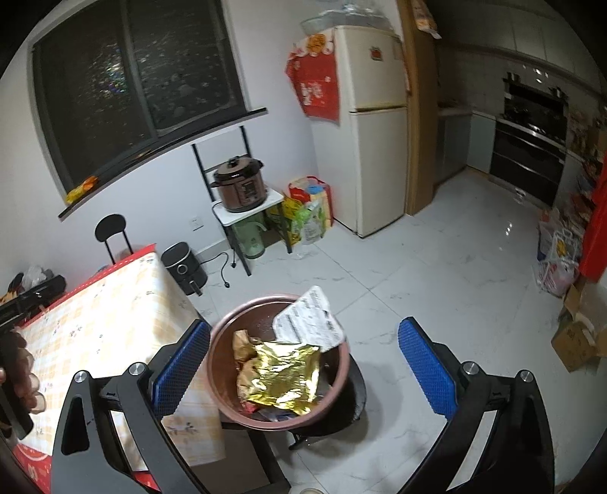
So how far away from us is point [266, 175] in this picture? About 1627 mm.
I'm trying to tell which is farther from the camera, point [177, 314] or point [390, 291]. Point [390, 291].
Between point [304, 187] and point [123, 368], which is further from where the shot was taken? Point [304, 187].
